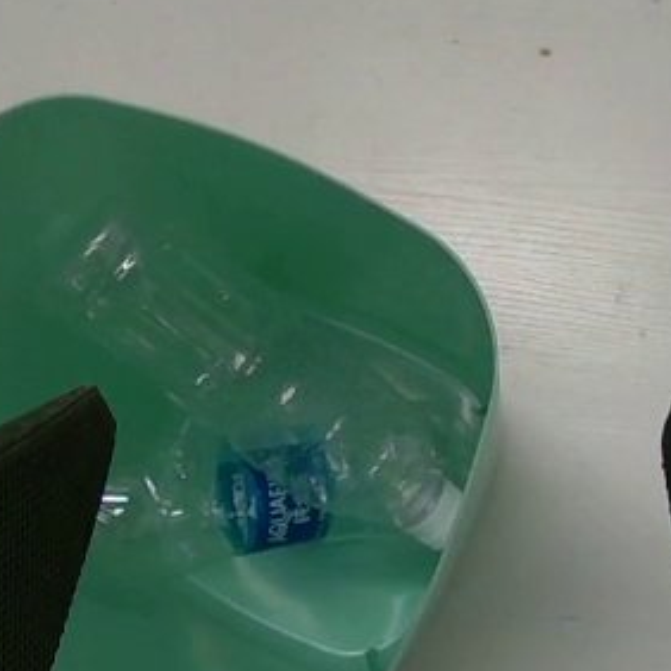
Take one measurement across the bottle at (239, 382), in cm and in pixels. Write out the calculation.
True span ≈ 19.6 cm
Endpoints: (58, 285), (460, 501)
Span in the image = √((460 - 58)² + (501 - 285)²) = 456 px
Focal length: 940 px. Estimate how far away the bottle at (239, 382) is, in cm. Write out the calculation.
Depth = focal length × true span / span in the image = 940 × 19.6 / 456 = 40.4 cm
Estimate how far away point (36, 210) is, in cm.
33.7
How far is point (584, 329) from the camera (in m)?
0.525
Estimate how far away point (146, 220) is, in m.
0.346
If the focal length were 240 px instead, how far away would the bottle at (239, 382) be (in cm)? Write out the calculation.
Depth = focal length × true span / span in the image = 240 × 19.6 / 456 = 10.3 cm
